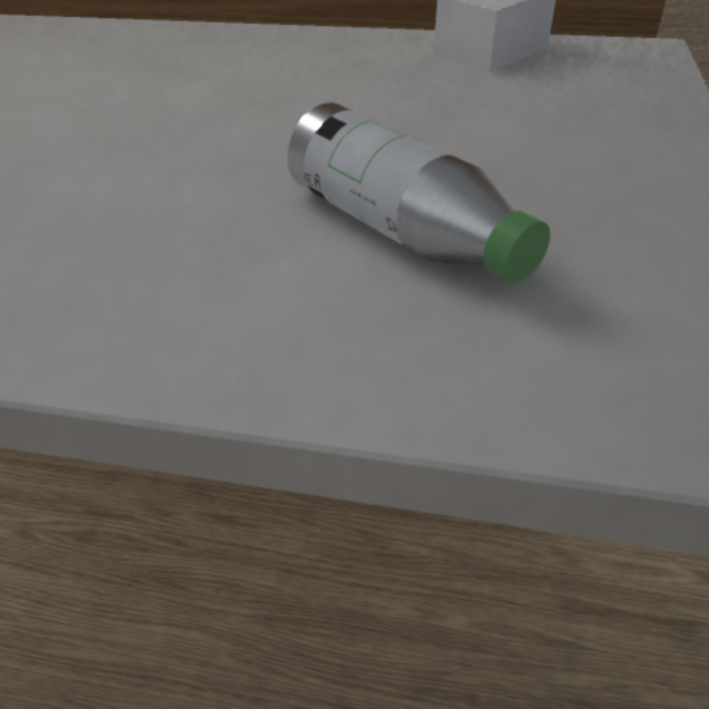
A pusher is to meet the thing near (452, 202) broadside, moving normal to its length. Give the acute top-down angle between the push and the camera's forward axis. about 49°
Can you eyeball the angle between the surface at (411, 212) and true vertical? about 18°
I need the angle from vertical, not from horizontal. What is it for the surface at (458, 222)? about 27°
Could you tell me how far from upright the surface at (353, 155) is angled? about 44°
